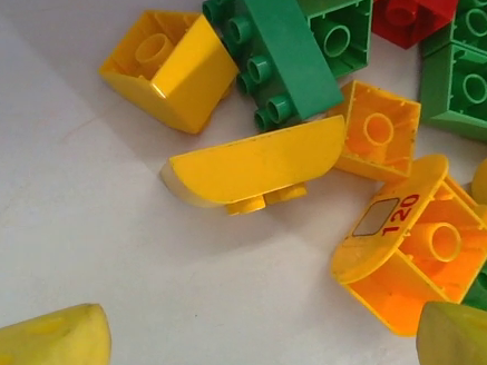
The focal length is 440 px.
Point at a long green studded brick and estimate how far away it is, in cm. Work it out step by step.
Location: (253, 10)
Edges: (231, 55), (305, 20)
Span in pixels = sqrt((305 - 231)^2 + (55 - 20)^2) = 82 px
Physical span ≈ 3.0 cm
Distance = focal length * physical span / span in pixels = 440 * 3.0 / 82 = 16.1 cm
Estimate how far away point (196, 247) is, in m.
0.17
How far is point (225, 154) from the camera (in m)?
0.14
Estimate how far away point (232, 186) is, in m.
0.14
